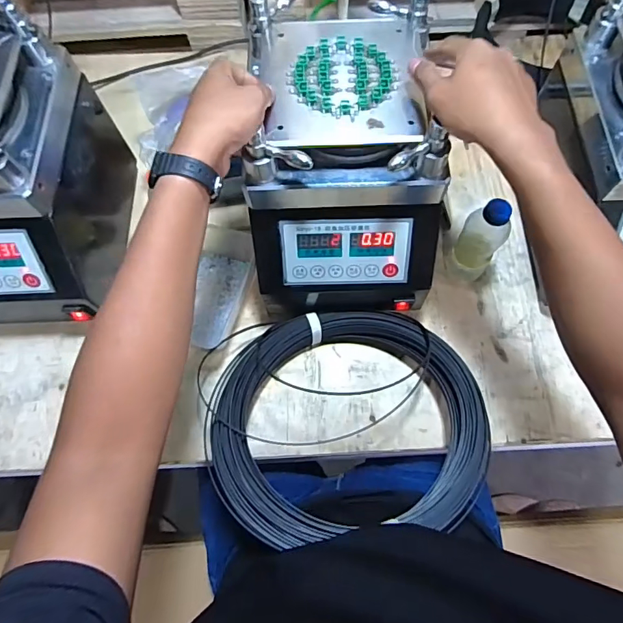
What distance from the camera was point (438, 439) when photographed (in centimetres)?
58.6

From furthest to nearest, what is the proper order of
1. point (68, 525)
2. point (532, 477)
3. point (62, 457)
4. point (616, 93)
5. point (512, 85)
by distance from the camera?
point (532, 477)
point (616, 93)
point (512, 85)
point (62, 457)
point (68, 525)

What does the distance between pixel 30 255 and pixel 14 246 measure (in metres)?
0.02

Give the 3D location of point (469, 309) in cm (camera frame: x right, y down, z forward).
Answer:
(23.5, -0.3, 64.3)

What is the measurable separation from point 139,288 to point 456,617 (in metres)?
0.31

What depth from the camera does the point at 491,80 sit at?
351 mm

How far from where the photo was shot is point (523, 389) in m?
0.61

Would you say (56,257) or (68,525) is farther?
(56,257)

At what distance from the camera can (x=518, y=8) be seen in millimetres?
851

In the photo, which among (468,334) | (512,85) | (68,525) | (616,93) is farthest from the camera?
(468,334)

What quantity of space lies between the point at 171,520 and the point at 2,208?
110.6cm

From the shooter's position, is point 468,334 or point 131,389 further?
point 468,334

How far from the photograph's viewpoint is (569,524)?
0.68m

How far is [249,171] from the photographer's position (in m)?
0.45

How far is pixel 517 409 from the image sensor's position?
1.958 feet

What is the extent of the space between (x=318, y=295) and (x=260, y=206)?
0.570 ft

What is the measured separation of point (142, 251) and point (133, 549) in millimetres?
210

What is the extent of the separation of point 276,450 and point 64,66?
54.9 centimetres

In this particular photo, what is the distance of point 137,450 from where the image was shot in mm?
331

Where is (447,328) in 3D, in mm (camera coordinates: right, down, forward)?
(201, 24, 639)

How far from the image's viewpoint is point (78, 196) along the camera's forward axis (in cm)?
68.5

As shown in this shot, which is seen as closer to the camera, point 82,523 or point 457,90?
point 82,523

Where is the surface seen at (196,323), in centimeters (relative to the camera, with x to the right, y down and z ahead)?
(-16.5, 1.7, 64.8)
